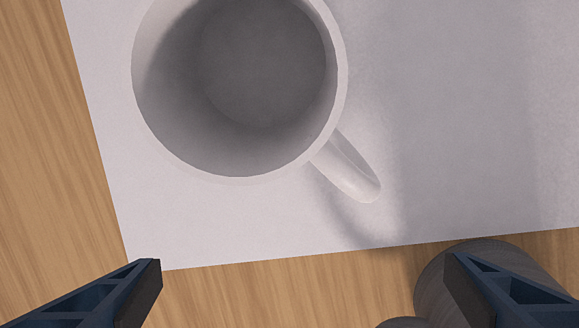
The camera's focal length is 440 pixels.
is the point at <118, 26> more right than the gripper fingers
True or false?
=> false
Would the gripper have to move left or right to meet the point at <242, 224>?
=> left
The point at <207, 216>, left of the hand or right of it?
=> Going by the photo, left.
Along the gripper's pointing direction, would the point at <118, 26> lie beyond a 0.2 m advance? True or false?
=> false
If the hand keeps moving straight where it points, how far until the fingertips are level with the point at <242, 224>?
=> 8.6 cm ahead.
